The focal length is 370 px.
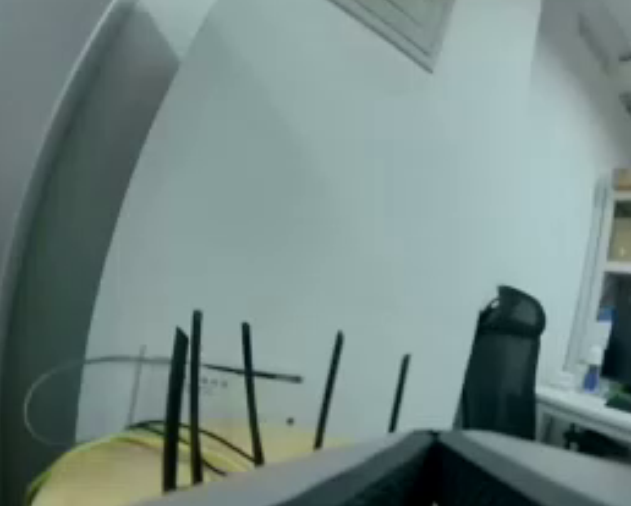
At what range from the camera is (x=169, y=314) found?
2.058 ft

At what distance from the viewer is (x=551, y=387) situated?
1.338 metres

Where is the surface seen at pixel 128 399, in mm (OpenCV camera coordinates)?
(-324, 243, 599)

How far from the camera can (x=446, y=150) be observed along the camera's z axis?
856 mm

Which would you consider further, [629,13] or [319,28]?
[629,13]

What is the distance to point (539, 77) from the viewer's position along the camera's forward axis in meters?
1.402

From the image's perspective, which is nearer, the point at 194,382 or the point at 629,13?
the point at 194,382

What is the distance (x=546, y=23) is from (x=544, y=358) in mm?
1726

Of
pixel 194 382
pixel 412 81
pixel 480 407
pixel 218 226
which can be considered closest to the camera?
pixel 194 382

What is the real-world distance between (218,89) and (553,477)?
0.704 m

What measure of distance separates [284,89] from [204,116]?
0.532ft

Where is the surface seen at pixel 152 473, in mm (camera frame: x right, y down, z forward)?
(-210, 265, 417)

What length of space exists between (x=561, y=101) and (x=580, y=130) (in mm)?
241

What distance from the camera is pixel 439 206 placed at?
0.855 meters

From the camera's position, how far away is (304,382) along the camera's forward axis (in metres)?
0.733

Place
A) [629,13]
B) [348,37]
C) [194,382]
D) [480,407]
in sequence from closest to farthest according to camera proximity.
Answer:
[194,382]
[348,37]
[480,407]
[629,13]

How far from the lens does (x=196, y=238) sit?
64.1cm

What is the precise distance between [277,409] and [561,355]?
161.4 cm

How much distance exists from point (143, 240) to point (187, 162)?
0.147m

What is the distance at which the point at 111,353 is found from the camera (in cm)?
59.0

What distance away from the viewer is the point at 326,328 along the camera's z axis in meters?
0.750

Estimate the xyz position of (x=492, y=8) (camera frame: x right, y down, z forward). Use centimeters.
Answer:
(50.4, -76.5, 91.0)
